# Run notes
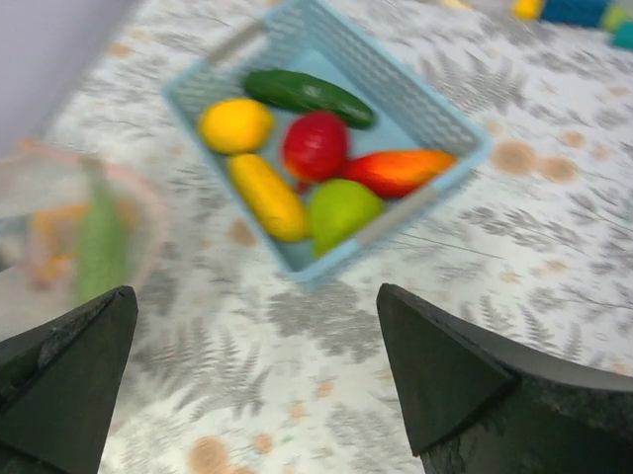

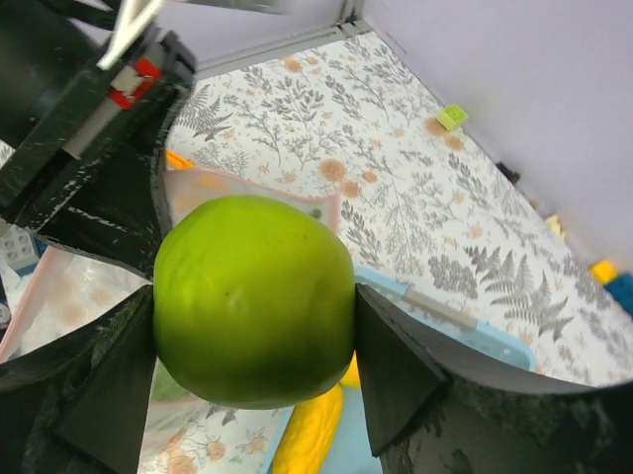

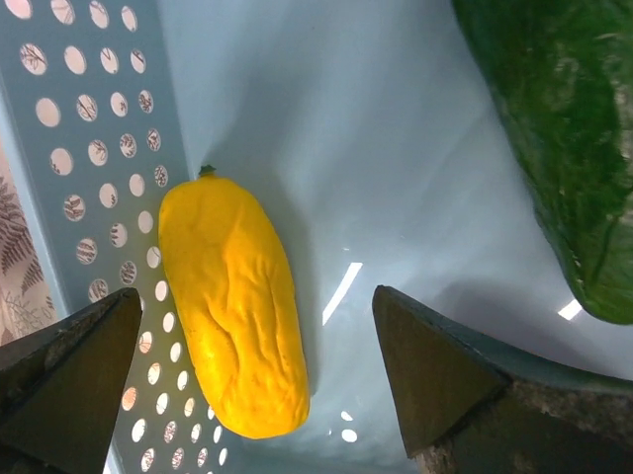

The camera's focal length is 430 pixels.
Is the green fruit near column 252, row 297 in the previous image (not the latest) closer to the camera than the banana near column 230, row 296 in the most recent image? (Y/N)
Y
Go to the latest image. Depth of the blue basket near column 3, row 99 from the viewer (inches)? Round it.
5
